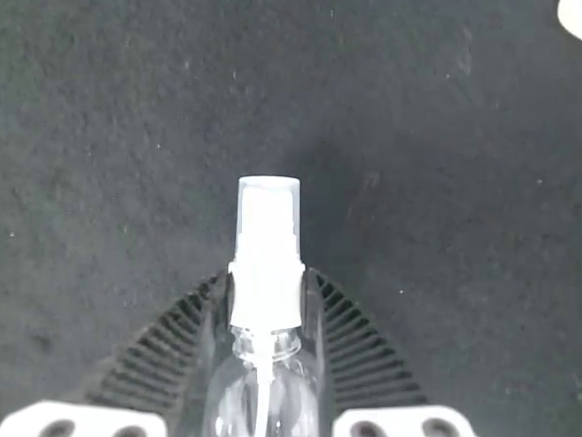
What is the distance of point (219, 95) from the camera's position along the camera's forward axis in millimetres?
144

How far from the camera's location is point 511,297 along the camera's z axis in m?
0.15

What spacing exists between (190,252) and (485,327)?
0.10 metres

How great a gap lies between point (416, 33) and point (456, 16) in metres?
0.01

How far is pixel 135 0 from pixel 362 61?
0.246 ft

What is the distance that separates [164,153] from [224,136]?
0.02m

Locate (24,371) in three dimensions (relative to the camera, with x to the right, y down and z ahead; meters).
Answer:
(-0.101, 0.058, 0.166)

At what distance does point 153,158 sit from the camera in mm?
148

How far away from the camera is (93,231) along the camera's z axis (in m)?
0.15

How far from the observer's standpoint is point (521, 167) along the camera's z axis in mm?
144

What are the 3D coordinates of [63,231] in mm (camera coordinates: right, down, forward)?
(-80, 5, 154)

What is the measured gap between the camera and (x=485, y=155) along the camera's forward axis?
14.4 centimetres

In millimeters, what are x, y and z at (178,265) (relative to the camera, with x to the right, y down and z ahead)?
(-39, 16, 154)

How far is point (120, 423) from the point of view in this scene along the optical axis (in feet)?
0.25

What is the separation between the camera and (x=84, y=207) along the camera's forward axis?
0.15 metres

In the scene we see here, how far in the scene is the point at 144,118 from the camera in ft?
0.48

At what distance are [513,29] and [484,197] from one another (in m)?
0.05

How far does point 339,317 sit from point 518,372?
8.6 centimetres
